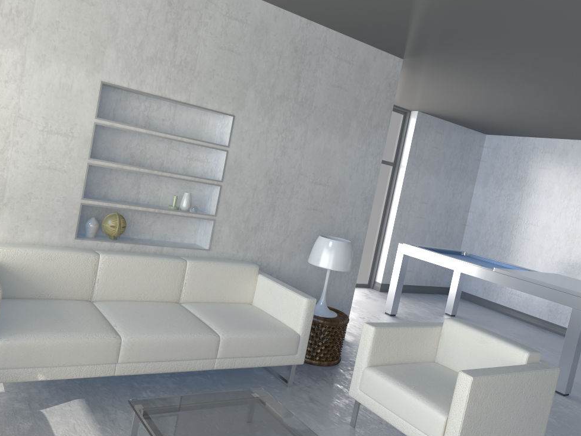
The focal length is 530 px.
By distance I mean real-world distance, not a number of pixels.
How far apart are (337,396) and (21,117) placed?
8.35 ft

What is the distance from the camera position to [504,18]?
313 centimetres

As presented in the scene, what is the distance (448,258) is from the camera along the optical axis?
5.36 m

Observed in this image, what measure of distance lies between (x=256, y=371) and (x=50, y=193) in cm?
173

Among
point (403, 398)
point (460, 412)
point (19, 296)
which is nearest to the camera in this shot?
point (460, 412)

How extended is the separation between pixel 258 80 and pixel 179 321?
1794 mm

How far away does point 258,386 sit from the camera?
3314 mm

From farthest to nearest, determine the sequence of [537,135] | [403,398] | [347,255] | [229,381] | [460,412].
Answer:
1. [537,135]
2. [347,255]
3. [229,381]
4. [403,398]
5. [460,412]

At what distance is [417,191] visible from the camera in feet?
24.0

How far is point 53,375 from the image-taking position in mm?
2532

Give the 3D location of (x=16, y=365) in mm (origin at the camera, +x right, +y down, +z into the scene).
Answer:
(-1253, 672, 2416)

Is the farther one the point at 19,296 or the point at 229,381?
the point at 229,381

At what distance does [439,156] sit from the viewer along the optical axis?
744 cm

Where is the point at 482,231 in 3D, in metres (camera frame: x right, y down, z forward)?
(2.85, 0.20, 7.81)

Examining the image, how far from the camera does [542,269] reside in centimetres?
702

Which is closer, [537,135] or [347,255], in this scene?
[347,255]

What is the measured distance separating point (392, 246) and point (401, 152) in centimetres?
128

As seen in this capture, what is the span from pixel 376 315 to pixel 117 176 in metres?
3.37

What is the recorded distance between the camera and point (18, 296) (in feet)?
9.63

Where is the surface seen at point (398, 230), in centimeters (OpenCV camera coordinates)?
(148, 17, 724)

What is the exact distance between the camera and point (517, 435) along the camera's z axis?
2.73m

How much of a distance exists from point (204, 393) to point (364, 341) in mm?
937

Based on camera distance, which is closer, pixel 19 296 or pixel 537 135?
pixel 19 296
